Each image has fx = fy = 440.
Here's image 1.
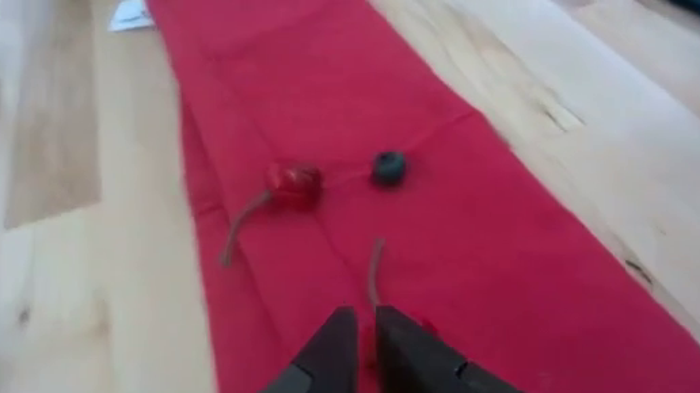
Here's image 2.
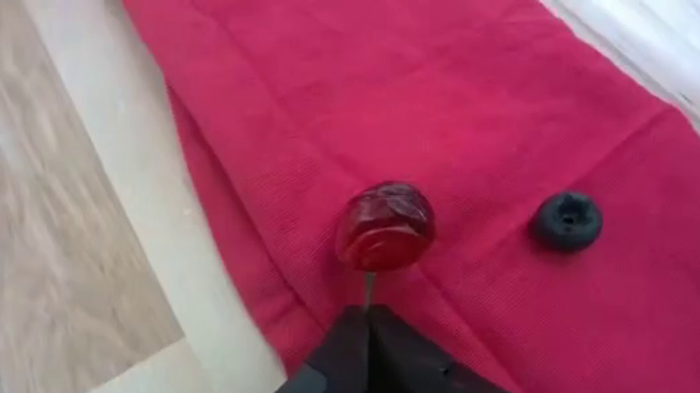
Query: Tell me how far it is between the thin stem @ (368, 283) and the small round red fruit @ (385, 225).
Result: 1.7cm
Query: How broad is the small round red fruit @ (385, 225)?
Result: 2.2cm
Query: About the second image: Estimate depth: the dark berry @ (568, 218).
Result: 11.2cm
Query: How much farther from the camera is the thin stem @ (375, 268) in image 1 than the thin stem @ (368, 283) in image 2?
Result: 5.0cm
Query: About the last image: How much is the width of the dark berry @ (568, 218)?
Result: 1.4cm
